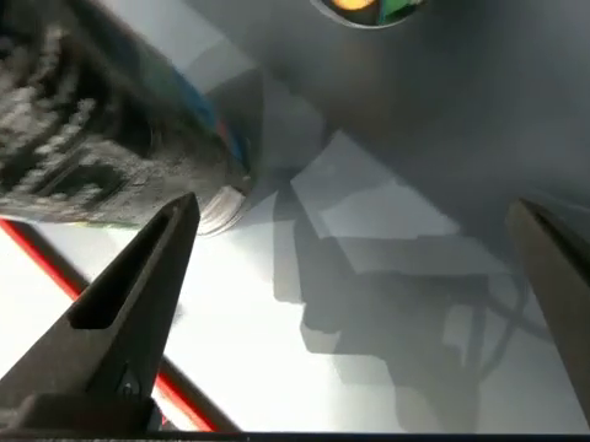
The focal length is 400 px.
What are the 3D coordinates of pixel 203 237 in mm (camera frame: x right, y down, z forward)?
(-46, 9, 211)

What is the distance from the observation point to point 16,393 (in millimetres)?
68

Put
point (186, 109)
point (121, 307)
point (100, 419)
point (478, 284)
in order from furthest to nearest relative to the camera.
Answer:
point (478, 284)
point (186, 109)
point (121, 307)
point (100, 419)

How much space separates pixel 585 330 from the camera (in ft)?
0.272

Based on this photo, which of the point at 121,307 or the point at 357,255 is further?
the point at 357,255

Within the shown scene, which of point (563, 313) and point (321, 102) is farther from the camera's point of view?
point (321, 102)

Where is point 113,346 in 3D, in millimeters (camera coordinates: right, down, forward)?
(-33, 23, 76)

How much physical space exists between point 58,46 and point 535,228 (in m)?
0.119

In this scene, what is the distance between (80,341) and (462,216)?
0.572 ft

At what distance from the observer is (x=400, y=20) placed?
21.7 cm

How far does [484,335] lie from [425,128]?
10.9 cm

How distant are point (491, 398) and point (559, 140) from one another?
0.135 metres

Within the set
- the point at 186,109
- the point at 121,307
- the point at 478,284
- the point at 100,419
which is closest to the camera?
the point at 100,419

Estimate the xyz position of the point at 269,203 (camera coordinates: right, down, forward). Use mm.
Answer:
(-13, -9, 210)

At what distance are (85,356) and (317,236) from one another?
0.140m

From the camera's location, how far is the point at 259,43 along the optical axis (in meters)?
0.226

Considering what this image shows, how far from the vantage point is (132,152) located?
0.110 meters

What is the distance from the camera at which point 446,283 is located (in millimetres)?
192

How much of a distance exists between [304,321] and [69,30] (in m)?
0.152

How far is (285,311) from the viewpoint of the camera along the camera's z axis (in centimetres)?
20.0

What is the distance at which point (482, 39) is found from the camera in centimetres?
21.1

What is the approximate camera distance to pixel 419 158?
8.05 inches

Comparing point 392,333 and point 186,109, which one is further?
point 392,333
